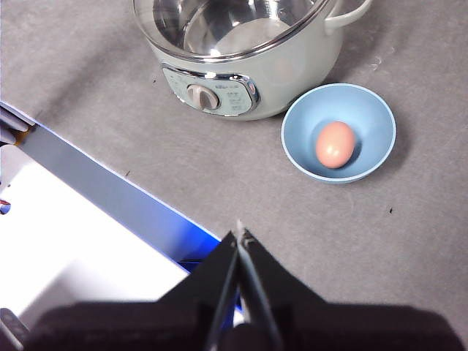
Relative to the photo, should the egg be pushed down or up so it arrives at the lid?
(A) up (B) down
A
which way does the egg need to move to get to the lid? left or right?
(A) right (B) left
B
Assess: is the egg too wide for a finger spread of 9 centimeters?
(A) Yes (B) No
B
